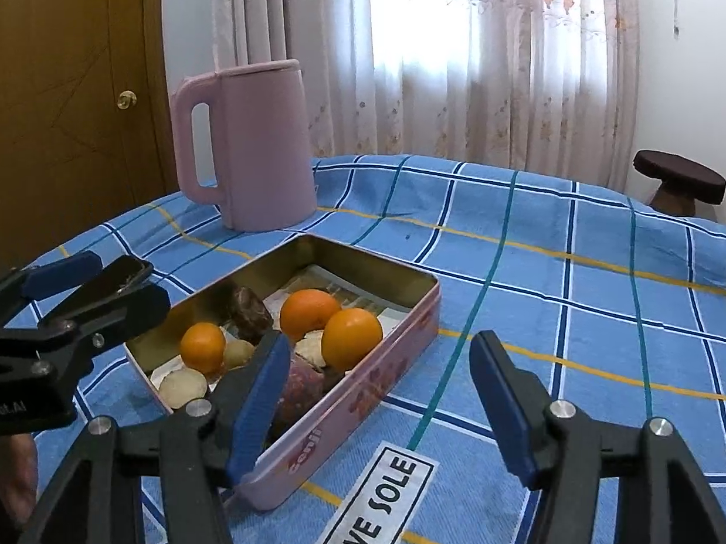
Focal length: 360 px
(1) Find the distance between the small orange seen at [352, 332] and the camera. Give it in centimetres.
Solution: Maybe 20.2 cm.
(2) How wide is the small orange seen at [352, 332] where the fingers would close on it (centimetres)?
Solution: Just about 3.9 cm.
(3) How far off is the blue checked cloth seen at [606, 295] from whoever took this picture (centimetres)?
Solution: 29.4 cm or so.
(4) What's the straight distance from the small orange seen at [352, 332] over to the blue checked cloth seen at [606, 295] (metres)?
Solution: About 0.252 m.
